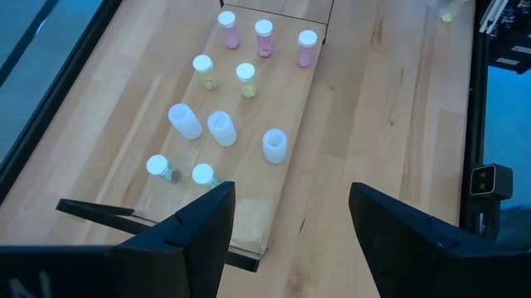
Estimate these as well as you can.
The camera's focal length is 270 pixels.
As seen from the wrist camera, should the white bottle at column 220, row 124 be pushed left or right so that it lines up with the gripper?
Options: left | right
right
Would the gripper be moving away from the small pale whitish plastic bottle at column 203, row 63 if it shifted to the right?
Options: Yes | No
Yes
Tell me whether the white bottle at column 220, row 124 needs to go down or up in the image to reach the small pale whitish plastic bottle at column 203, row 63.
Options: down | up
up
